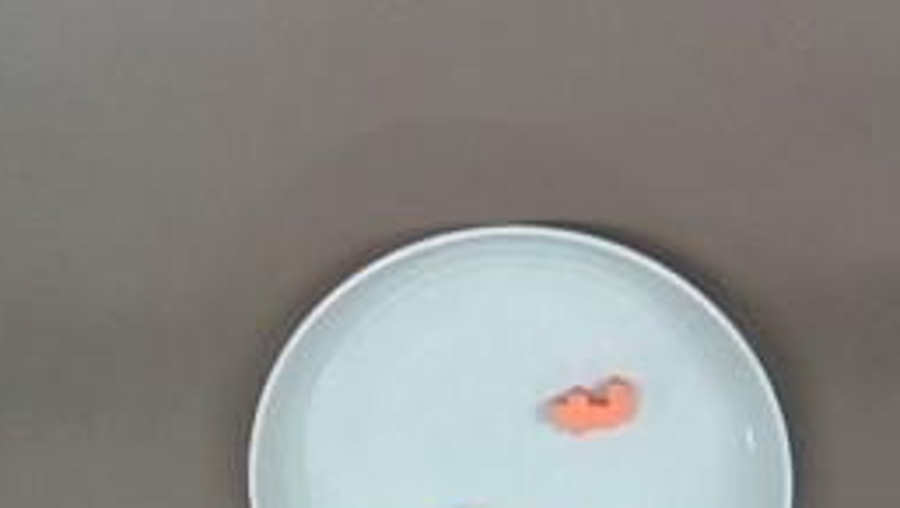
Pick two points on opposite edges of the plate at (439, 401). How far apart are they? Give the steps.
Physical span ≈ 19.8 cm
Opposite edges: (250, 479), (789, 479)
Apparent span = 789 − 250 = 539 px
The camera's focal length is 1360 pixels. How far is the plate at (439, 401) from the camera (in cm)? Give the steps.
Distance = focal length × physical span ÷ apparent span = 1360 × 19.8 ÷ 539 = 50.0 cm
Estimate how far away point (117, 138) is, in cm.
50.1
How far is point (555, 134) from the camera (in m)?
0.494
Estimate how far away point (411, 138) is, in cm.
49.6
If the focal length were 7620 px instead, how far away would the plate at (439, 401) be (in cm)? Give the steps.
Distance = focal length × physical span ÷ apparent span = 7620 × 19.8 ÷ 539 = 279.9 cm
